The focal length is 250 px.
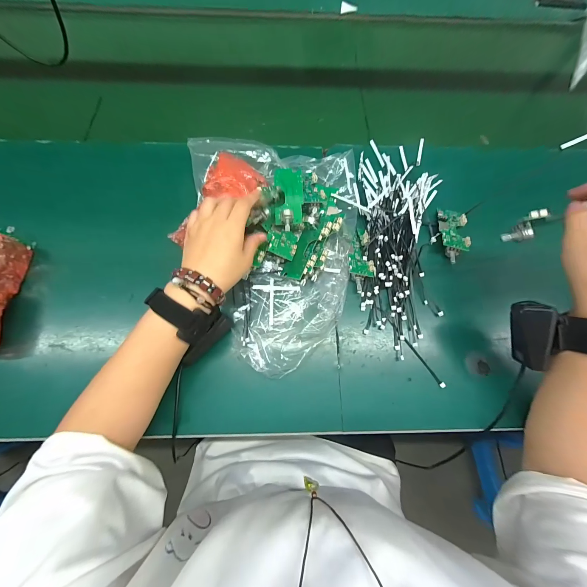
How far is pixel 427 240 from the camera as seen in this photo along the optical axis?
0.38m

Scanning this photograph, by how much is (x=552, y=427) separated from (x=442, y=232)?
0.853 feet

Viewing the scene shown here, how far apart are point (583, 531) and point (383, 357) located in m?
0.21

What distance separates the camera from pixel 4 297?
0.31m

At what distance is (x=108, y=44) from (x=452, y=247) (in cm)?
84.7

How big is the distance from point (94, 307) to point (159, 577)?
0.973ft

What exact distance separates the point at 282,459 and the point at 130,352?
285 mm

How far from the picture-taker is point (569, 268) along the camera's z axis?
248 mm

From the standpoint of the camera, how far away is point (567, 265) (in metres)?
0.25

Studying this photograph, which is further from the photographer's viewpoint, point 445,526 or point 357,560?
point 445,526

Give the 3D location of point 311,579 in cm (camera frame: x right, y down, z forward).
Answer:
(1.3, 20.7, 18.1)

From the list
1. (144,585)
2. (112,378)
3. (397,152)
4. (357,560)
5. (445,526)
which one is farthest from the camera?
(445,526)

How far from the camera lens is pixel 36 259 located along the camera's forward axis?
1.140ft

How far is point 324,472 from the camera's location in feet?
1.20

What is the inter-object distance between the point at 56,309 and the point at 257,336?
10.93 inches

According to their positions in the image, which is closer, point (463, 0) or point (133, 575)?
point (133, 575)

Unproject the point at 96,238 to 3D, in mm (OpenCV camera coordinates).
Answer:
(-322, -91, 409)

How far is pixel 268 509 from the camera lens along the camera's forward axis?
0.24 metres

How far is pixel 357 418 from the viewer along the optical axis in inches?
11.94

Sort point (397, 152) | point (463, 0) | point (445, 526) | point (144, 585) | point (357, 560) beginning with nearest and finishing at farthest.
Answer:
point (144, 585) → point (357, 560) → point (397, 152) → point (463, 0) → point (445, 526)

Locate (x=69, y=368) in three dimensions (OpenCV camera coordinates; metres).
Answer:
(-0.279, 0.093, 0.311)

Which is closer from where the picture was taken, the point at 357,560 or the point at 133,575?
the point at 133,575

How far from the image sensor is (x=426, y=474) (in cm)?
82.0
